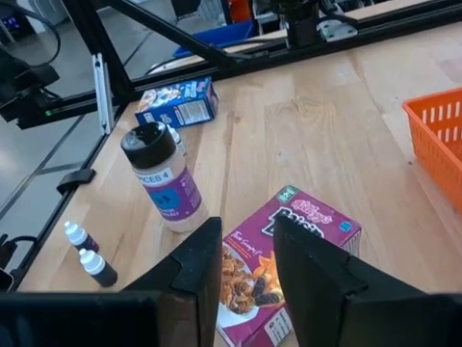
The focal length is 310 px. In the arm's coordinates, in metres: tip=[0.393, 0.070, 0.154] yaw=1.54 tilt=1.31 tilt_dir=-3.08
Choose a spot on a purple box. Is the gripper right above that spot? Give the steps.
Purple box: pixel (257, 235)
Where the gripper would land: below the image
Error right in the image: about -0.012 m
Error up in the image: about 0.090 m
Image right, in the arm's axes = (cos(yaw), sin(yaw)) = (cos(1.54), sin(1.54)) = (0.031, 1.000)
Image up, in the arm's axes = (-sin(yaw), cos(yaw)) = (-1.000, 0.031)
Move = error right * image right + error up * image up = -0.012 * (0.031, 1.000) + 0.090 * (-1.000, 0.031) = (-0.090, -0.009) m
Goal = tip + move = (0.393, 0.070) + (-0.090, -0.009) = (0.303, 0.061) m
Length of the move = sqrt((-0.090)^2 + (-0.009)^2) = 0.090 m
Lined up (within 0.02 m)? 0.090 >= 0.02, so no
